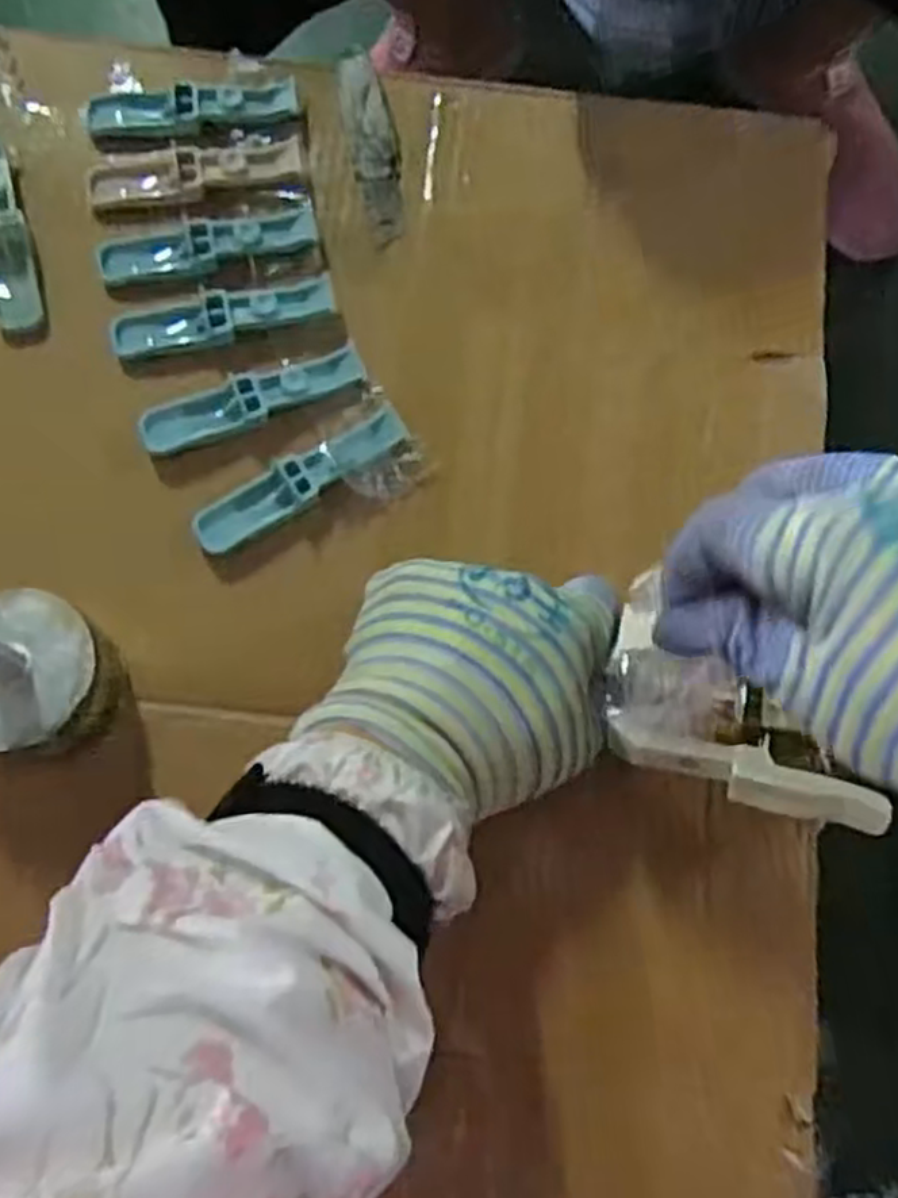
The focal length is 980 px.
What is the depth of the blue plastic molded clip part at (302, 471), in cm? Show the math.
Edge pixels: (195, 539), (403, 424)
Actual size ≈ 10.4 cm
Apparent size = √((403 - 195)² + (539 - 424)²) = 238 px
Distance from the camera = focal length · actual size / apparent size = 980 · 10.4 / 238 = 42.8 cm
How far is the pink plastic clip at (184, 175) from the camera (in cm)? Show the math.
Edge pixels: (88, 189), (308, 162)
Actual size ≈ 10.4 cm
Apparent size = √((308 - 88)² + (189 - 162)²) = 222 px
Distance from the camera = focal length · actual size / apparent size = 980 · 10.4 / 222 = 45.9 cm
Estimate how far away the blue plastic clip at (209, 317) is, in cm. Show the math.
Edge pixels: (110, 345), (332, 289)
Actual size ≈ 10.5 cm
Apparent size = √((332 - 110)² + (345 - 289)²) = 229 px
Distance from the camera = focal length · actual size / apparent size = 980 · 10.5 / 229 = 44.9 cm
